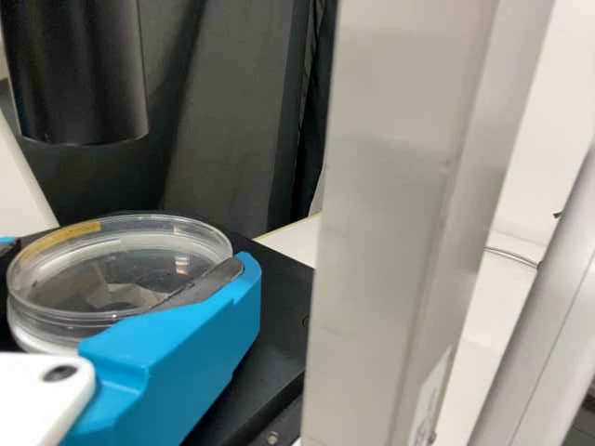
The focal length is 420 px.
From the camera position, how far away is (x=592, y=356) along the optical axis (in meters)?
0.100

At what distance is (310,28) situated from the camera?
84.0cm

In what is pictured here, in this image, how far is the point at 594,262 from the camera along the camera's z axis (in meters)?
0.097

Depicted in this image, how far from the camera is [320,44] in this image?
841 millimetres

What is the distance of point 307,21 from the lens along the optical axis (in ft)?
2.733
